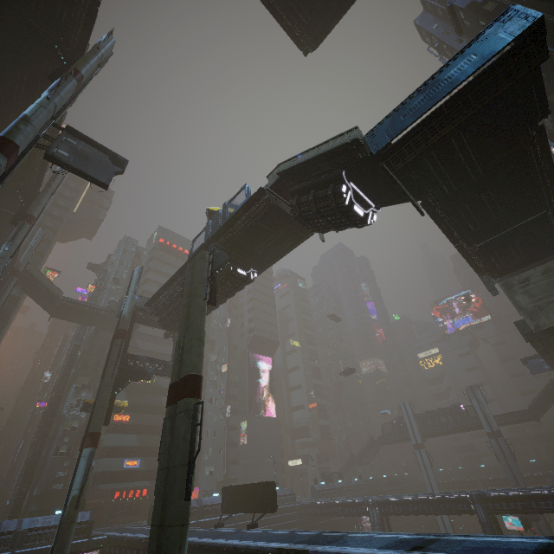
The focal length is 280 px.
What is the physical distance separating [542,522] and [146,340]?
69930 millimetres

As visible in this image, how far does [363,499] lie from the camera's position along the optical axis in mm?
39188

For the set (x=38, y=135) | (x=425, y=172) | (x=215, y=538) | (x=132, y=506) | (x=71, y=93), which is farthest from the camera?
(x=132, y=506)

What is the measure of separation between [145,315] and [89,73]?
64.9ft

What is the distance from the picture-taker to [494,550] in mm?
10133

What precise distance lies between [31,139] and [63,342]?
63696 millimetres

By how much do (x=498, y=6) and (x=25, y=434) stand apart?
280ft

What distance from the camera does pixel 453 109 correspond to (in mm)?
10633

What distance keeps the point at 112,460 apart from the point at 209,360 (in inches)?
986

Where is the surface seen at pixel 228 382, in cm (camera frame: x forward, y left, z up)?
(6500, 1148, -2468)

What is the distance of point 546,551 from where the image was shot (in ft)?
30.8

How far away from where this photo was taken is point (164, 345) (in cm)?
5350

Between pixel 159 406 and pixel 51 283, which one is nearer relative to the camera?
pixel 51 283

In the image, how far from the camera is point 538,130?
13.0 metres

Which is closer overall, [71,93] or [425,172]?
[425,172]

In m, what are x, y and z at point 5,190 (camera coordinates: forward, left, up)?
(28.56, 27.98, 8.97)

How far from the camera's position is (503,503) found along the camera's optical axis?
29703mm

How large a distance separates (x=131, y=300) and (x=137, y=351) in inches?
964

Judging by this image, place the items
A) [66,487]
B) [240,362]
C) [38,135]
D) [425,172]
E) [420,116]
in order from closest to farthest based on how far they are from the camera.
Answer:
[420,116] → [425,172] → [38,135] → [66,487] → [240,362]

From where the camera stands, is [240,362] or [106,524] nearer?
[106,524]

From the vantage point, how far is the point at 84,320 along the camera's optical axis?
146 ft

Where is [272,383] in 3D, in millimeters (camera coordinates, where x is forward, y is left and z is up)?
(70625, 1214, -27257)

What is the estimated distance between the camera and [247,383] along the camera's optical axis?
209 feet
